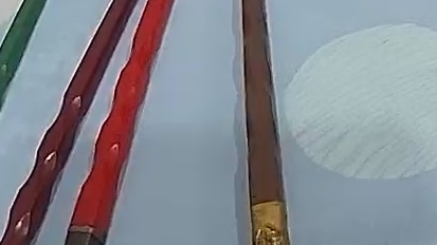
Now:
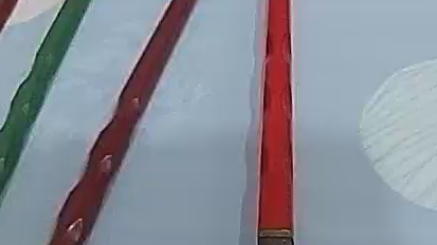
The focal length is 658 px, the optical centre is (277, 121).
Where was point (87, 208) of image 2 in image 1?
[35, 203]
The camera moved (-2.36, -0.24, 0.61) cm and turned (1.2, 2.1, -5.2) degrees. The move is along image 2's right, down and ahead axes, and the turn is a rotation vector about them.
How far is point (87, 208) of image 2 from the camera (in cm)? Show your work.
In image 1: (35, 203)
Lens distortion: too large to triangulate
Depth by eye ≈ 14.6 cm
